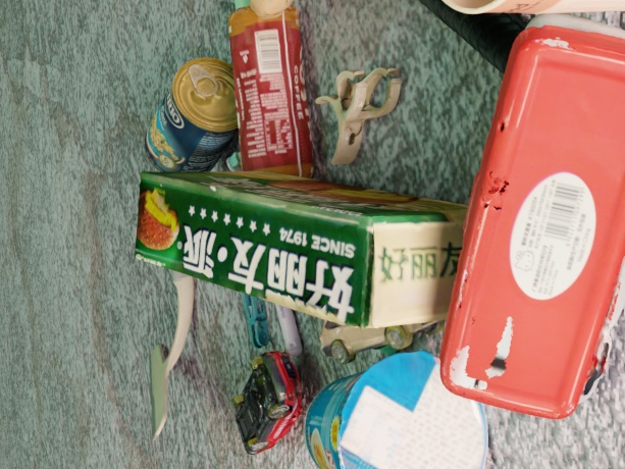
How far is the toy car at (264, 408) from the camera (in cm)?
79.1
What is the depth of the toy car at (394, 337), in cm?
59.8
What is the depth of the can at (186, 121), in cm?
87.1
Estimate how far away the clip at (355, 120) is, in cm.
66.5
